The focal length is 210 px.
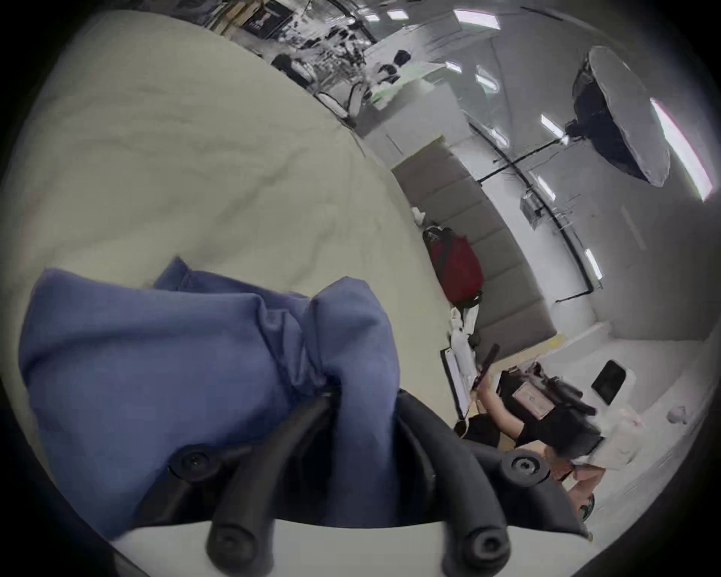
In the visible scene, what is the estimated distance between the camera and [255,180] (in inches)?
6.55

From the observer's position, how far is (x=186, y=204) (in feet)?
0.33

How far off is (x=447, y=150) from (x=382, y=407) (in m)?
1.21

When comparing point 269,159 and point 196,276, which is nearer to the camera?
point 196,276

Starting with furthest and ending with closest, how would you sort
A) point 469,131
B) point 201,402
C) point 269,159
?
1. point 469,131
2. point 269,159
3. point 201,402

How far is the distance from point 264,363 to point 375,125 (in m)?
3.40

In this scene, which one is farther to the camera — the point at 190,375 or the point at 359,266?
the point at 359,266

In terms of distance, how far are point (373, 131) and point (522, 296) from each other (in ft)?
9.58

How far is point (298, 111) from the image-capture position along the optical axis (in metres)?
0.35

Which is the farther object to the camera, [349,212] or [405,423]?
[349,212]

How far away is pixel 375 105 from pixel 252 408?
147.09 inches

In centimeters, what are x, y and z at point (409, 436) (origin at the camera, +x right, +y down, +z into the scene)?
(1.7, 5.2, 6.3)

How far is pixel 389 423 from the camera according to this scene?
0.07 metres

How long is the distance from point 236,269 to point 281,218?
0.251 ft

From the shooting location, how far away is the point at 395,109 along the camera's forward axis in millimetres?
2330

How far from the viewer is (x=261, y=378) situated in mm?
97

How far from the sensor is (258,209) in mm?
157

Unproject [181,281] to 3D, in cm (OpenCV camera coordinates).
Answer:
(-9.2, -0.4, 8.5)

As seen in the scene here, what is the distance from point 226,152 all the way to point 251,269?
0.410 ft

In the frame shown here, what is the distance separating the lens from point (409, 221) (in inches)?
28.63

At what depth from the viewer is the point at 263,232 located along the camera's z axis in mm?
153

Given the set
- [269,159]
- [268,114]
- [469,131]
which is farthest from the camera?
[469,131]

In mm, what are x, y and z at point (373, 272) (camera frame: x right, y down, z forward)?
(16, -23, 292)
